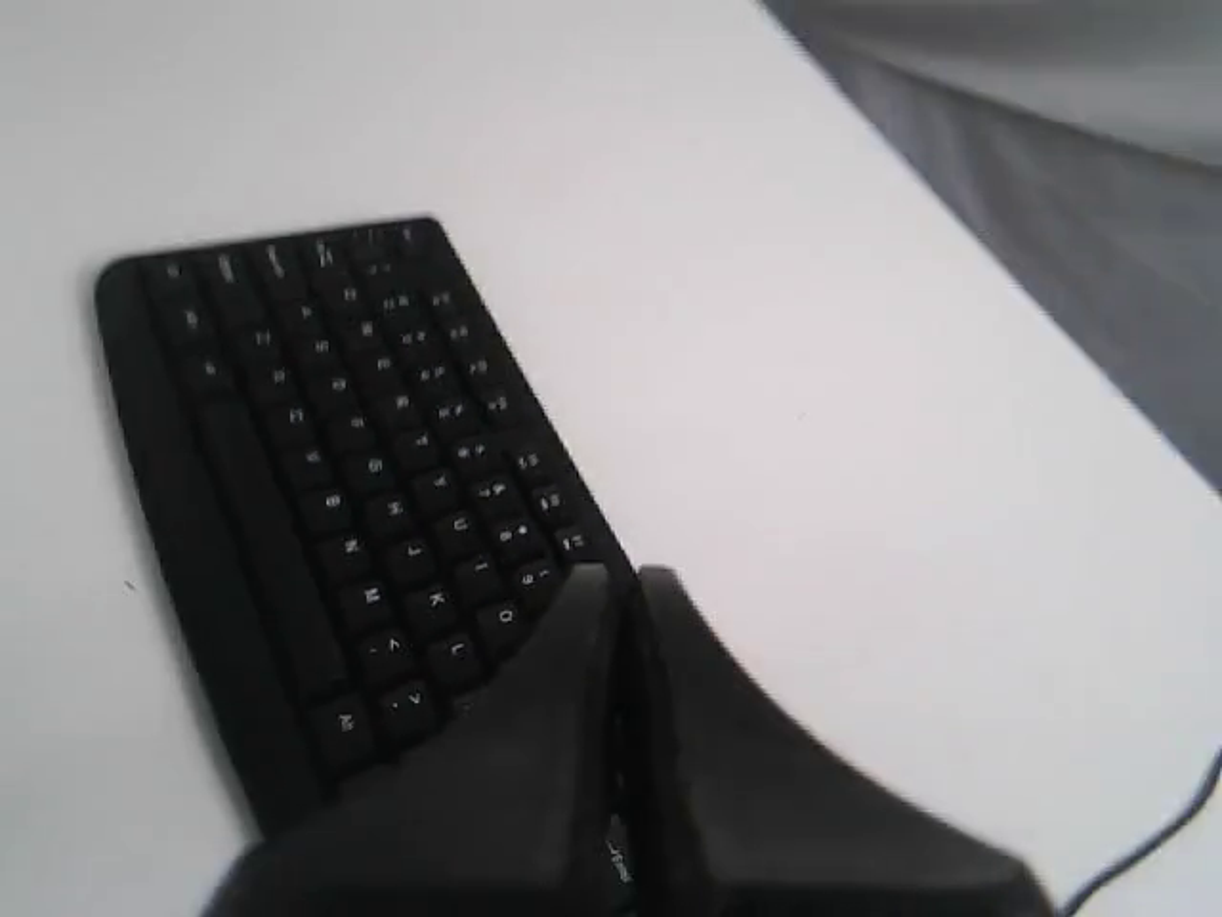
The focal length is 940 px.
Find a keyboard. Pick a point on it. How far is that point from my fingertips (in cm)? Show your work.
Where the fingertips would meet: pixel (621, 683), depth ≈ 12.0 cm
Keyboard: pixel (371, 511), depth ≈ 33.0 cm
Ahead = object depth − fingertip depth = 33.0 − 12.0 = 21.0 cm
Right of the fingertips ≈ -8.5 cm
Down from the fingertips ≈ -0.2 cm
Distance = √(ahead² + right² + down²) = √(21.0² + (-8.5)² + (-0.2)²) = 22.7 cm
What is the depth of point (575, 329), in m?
0.441
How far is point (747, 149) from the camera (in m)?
0.573
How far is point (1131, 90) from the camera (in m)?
0.903
